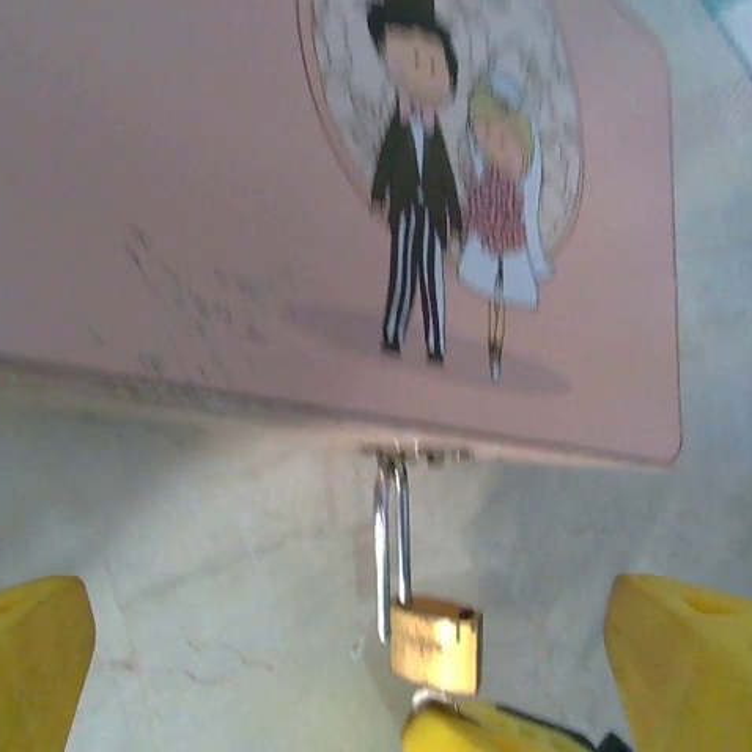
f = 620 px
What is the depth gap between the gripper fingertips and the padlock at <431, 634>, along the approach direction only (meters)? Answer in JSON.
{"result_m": 0.074}
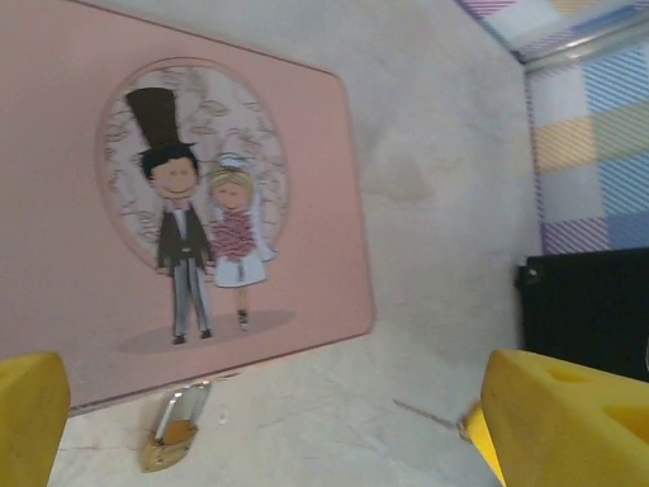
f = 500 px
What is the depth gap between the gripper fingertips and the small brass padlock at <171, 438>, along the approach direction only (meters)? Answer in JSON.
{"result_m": 0.122}
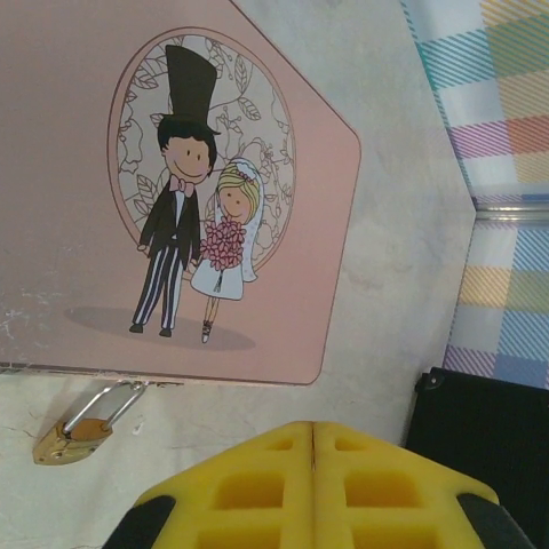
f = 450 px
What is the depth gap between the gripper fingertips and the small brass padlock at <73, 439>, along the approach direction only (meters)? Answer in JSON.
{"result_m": 0.099}
